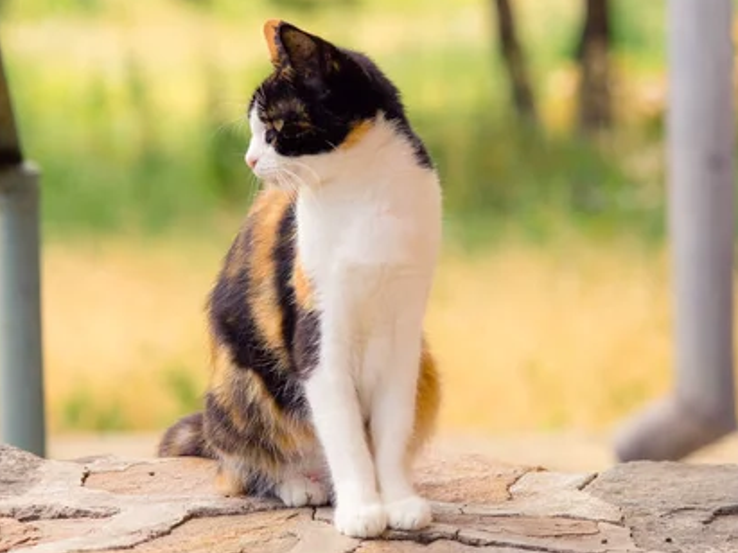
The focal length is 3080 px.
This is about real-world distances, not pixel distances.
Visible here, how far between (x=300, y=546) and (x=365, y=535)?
0.11 m

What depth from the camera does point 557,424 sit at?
45.4 feet

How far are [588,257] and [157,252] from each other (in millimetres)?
2149

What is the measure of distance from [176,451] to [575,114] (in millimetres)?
9970

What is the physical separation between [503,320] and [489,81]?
1.92m

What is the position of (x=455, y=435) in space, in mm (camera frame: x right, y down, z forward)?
(364, 671, 12991)

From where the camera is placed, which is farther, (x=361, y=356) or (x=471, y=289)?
(x=471, y=289)

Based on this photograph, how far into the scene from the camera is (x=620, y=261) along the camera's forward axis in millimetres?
15080

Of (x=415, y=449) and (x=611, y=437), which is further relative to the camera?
(x=611, y=437)

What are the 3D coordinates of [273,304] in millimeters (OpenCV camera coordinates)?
(-161, 47, 5226)

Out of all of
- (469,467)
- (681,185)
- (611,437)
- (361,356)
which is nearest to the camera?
(361,356)

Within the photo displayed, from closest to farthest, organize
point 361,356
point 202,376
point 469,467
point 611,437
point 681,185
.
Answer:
point 361,356
point 469,467
point 681,185
point 611,437
point 202,376

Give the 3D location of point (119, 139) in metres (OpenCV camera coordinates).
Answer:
(-1.31, -0.72, 16.15)

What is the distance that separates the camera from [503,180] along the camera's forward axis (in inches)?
620

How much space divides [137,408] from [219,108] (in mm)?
1870

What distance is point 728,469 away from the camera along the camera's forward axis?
591cm

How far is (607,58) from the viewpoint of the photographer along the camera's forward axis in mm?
16078

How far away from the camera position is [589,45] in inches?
629

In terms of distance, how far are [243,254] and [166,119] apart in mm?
10762

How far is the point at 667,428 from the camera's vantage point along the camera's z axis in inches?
410

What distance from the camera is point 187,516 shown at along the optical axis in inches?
209

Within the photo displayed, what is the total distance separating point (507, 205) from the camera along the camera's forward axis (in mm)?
15558
